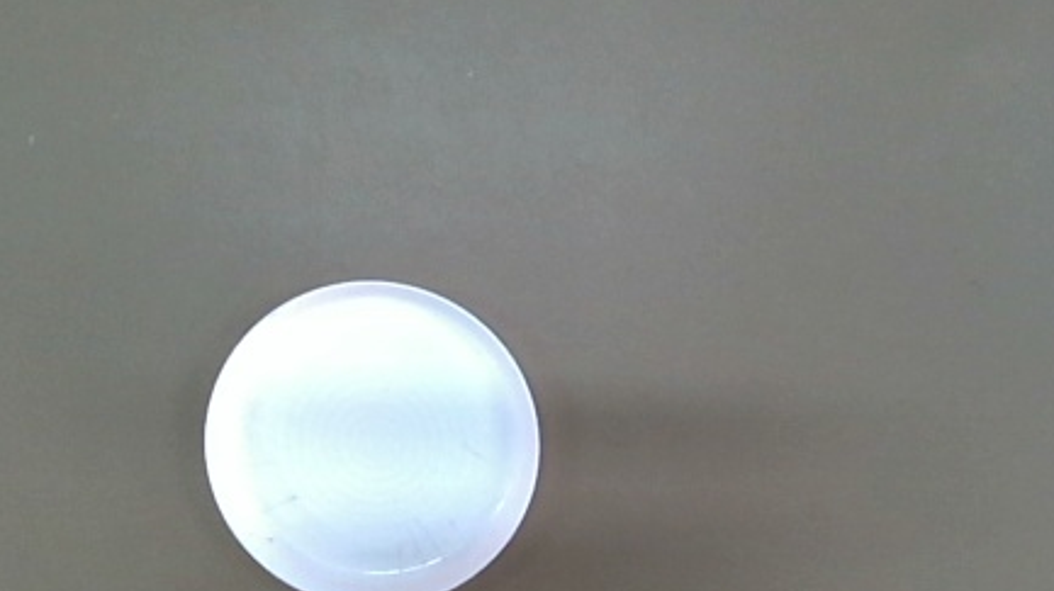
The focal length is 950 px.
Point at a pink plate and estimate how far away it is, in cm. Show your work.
Pixel: (371, 446)
Edges: (205, 443), (541, 443)
Size in the image = 541 - 205 = 336 px
Real size ~ 18.7 cm
Distance = focal length * real size / size in the image = 950 * 18.7 / 336 = 52.9 cm
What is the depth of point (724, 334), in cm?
52.9
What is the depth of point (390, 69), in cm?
50.4
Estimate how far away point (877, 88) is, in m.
0.51
